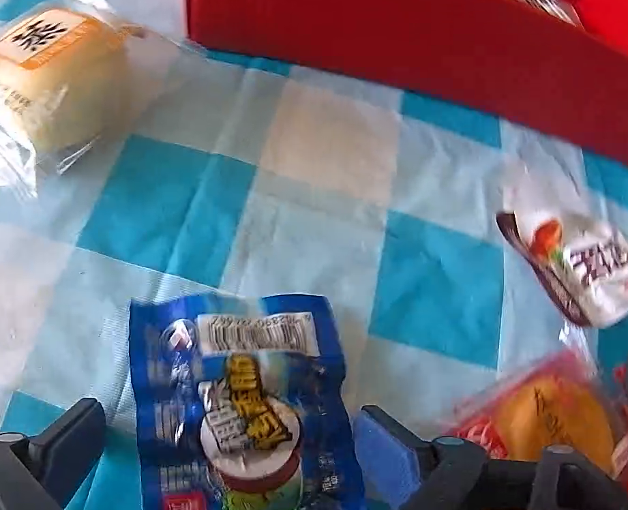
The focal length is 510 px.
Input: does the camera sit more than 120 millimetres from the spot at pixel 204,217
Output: Yes
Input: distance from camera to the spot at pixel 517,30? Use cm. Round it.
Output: About 20 centimetres
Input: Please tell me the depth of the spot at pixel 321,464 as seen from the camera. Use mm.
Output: About 138 millimetres
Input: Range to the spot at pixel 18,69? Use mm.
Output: About 149 millimetres
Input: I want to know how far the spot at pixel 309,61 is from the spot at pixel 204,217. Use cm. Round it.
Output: About 10 centimetres
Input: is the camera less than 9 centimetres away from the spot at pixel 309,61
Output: No
